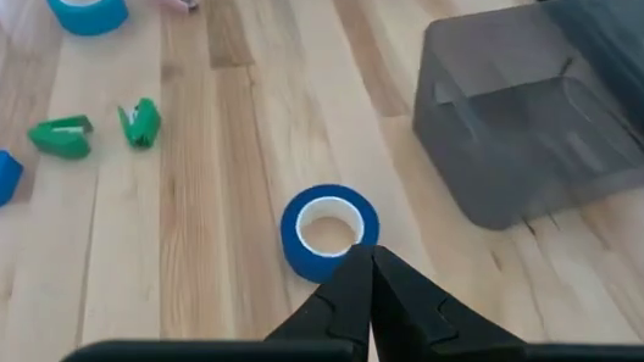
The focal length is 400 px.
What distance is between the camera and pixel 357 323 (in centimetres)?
6.3

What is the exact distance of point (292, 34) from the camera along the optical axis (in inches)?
15.43

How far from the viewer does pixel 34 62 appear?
0.359m

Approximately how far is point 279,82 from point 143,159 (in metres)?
0.131

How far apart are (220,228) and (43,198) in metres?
0.129

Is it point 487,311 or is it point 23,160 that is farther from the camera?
point 23,160

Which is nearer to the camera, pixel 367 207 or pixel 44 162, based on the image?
pixel 367 207

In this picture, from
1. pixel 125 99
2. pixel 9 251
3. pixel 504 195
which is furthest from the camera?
pixel 125 99

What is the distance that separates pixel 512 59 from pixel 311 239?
22.7 cm

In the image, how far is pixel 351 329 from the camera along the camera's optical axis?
61mm

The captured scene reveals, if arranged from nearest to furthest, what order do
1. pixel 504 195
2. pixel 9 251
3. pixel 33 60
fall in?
pixel 504 195 → pixel 9 251 → pixel 33 60

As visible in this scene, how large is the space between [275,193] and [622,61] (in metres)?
0.310

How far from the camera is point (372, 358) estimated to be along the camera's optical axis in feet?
0.750

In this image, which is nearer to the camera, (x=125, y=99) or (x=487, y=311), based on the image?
(x=487, y=311)

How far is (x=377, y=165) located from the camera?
308mm

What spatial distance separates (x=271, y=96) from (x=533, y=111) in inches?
8.99

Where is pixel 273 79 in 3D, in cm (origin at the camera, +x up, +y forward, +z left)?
(9.0, 35.6, 4.2)

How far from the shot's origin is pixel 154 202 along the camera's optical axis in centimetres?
28.4

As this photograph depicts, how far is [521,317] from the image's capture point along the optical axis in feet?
0.800

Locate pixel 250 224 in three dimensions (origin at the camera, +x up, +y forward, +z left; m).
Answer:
(-0.031, 0.276, 0.049)

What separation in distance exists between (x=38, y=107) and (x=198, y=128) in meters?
0.134

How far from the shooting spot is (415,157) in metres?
0.312

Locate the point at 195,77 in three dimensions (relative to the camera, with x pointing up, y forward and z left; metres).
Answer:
(0.091, 0.355, 0.111)
